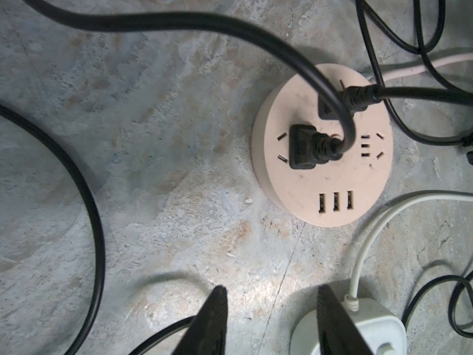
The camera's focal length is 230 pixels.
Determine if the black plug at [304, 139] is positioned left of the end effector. no
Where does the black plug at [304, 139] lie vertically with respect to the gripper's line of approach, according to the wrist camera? 3.6 cm up
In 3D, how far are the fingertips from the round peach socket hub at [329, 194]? 8.5 cm
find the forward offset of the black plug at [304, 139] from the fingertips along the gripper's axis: 7.0 cm
